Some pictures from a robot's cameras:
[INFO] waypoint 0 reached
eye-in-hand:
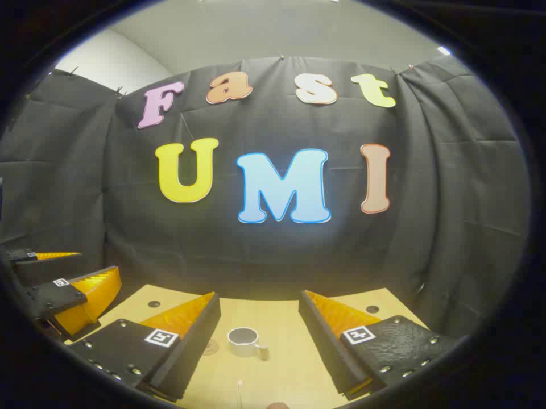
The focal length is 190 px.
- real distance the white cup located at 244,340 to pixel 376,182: 749 mm
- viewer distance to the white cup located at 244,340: 355 mm
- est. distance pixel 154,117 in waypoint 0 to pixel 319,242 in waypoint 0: 1042 mm
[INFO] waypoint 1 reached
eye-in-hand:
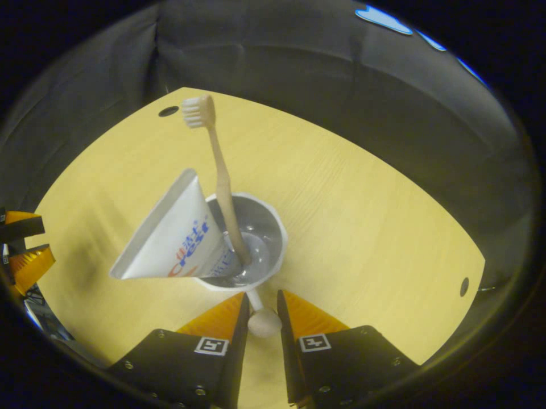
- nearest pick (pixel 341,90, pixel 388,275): pixel 388,275
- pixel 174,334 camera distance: 62 mm
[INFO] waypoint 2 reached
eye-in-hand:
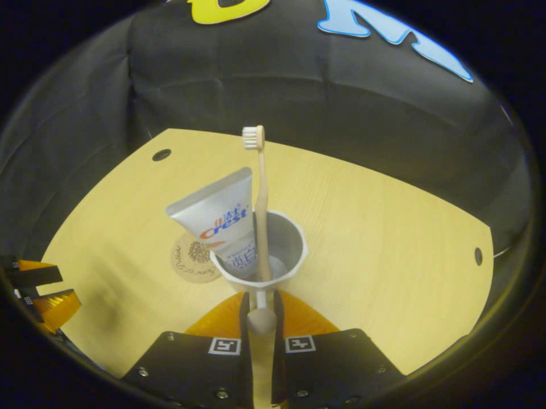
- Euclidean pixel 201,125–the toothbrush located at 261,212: 532 mm
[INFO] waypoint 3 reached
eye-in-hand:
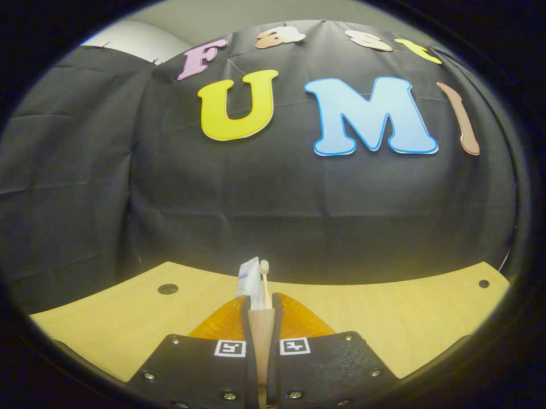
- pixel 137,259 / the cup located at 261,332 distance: 844 mm
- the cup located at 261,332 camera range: 78 mm
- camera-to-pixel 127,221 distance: 623 mm
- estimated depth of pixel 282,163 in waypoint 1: 303 mm
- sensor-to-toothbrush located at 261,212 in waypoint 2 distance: 147 mm
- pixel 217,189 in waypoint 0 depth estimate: 687 mm
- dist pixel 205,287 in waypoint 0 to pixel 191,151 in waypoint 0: 673 mm
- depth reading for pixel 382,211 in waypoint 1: 264 mm
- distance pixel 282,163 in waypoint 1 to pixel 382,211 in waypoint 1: 191 mm
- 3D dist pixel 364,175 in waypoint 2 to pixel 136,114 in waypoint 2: 939 mm
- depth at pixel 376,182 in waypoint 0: 633 mm
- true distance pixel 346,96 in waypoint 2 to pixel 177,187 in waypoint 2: 415 mm
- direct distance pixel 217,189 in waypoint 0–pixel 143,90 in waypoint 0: 941 mm
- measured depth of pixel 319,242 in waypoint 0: 660 mm
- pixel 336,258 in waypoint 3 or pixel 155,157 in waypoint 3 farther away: pixel 155,157 in waypoint 3
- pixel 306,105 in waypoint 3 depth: 431 mm
